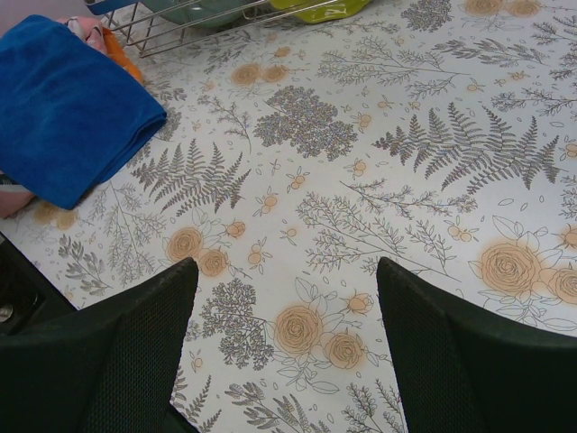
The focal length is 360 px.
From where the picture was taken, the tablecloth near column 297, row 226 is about 33.4 centimeters away.
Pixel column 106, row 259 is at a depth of 37.9 centimeters.
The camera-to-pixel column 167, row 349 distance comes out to 11.4 centimeters.
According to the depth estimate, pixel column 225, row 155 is 40.0 centimeters from the camera.
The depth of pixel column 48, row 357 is 5.9 centimeters.
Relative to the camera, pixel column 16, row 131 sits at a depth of 41.0 centimeters.
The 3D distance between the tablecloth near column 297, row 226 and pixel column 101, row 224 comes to 23.4 centimeters.
